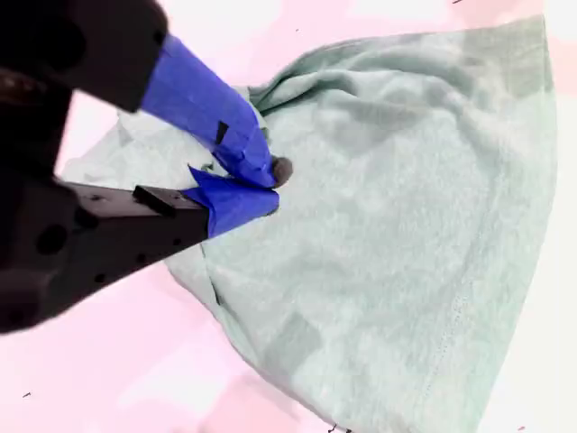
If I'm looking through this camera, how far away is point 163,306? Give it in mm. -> About 191 mm.
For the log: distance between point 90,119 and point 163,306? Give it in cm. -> 18.4 cm
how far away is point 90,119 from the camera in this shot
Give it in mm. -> Roughly 291 mm.
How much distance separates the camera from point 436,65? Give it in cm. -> Looks like 18.9 cm.
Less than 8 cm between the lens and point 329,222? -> no
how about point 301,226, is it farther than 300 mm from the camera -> no
